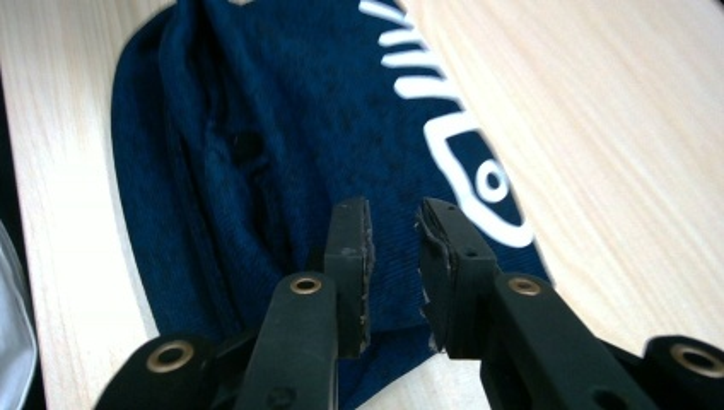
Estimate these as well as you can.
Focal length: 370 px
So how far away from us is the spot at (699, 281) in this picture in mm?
Approximately 235 millimeters.
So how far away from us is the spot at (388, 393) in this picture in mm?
Approximately 171 millimeters.
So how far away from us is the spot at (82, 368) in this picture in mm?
Approximately 150 millimeters.
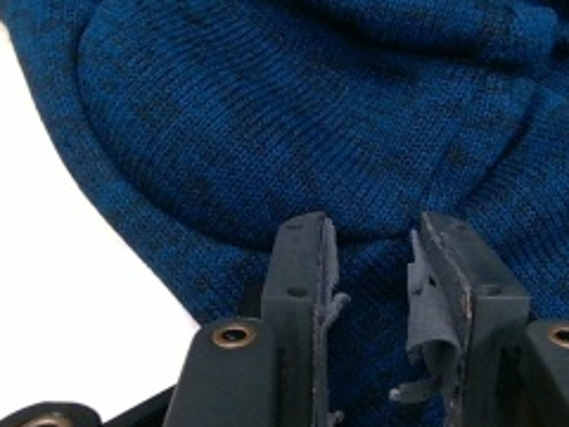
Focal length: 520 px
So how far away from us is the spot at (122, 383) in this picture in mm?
Approximately 112 millimeters.
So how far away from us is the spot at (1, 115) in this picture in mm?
Approximately 143 millimeters.
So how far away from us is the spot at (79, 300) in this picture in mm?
Approximately 121 millimeters.
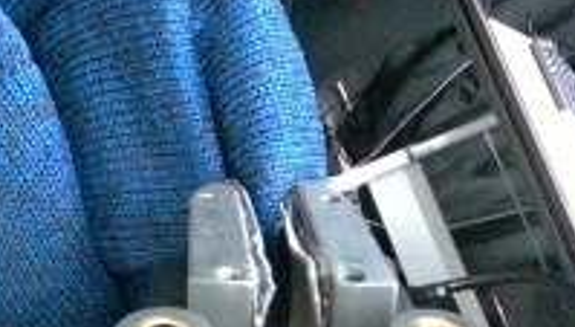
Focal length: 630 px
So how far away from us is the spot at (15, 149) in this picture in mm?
Approximately 106 millimeters.
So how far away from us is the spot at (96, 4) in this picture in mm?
Approximately 127 millimeters.
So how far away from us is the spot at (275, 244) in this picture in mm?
Approximately 118 millimeters.
